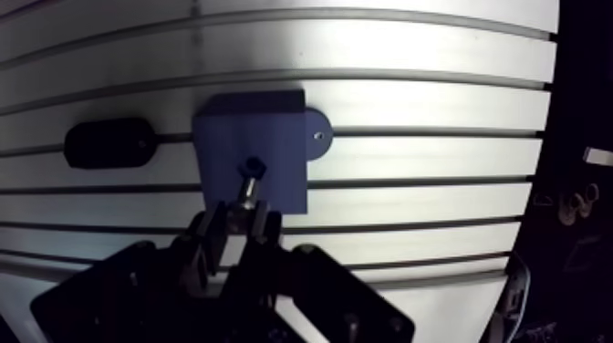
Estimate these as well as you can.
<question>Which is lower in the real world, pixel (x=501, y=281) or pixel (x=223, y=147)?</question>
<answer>It's pixel (x=501, y=281).</answer>
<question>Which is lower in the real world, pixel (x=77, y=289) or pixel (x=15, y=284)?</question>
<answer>Pixel (x=15, y=284) is lower.</answer>
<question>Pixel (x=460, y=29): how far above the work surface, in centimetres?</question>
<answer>It's 0.0 centimeters up.</answer>
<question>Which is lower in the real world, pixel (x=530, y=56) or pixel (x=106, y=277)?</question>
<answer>It's pixel (x=530, y=56).</answer>
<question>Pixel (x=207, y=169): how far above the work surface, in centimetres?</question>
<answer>It's 7.0 centimeters up.</answer>
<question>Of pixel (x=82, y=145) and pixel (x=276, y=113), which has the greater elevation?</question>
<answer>Pixel (x=276, y=113) is higher.</answer>
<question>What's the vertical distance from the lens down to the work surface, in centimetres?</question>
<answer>It's 28.2 centimeters up.</answer>
